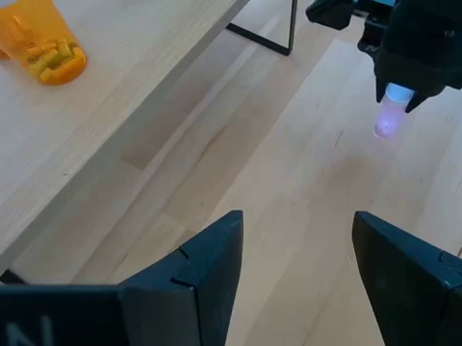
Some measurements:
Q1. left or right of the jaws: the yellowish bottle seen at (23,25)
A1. left

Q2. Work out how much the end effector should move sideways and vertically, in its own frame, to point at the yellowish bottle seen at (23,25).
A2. 15.7 centimeters left, 7.7 centimeters up

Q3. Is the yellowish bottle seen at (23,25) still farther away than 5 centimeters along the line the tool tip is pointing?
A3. Yes

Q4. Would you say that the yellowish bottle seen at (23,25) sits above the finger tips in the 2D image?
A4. Yes

